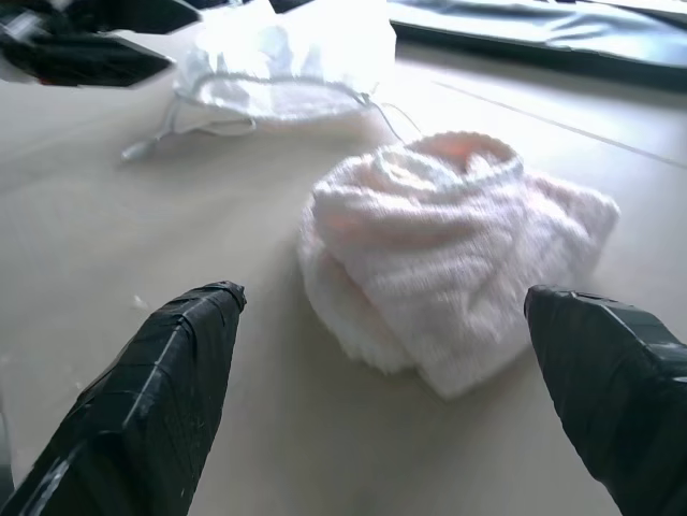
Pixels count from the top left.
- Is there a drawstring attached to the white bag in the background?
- Yes, there is.
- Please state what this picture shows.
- The picture shows a crumpled, pale pink-white towel on a light surface, with a white drawstring bag behind it and black gripper fingers in the foreground.
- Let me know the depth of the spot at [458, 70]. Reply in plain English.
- Its depth is about 43.0 cm.
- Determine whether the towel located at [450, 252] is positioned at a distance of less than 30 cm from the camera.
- yes
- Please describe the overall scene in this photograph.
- A soft, pale fabric item lies bunched up on a light-coloured surface, between two black-wrapped gripper fingers that extend from the lower corners. Behind it is a thin white bag with a drawstring, and another dark mechanical part is visible at the upper left. Bright light washes over the far side of the scene, where a shiny greyish material lies along the edge.
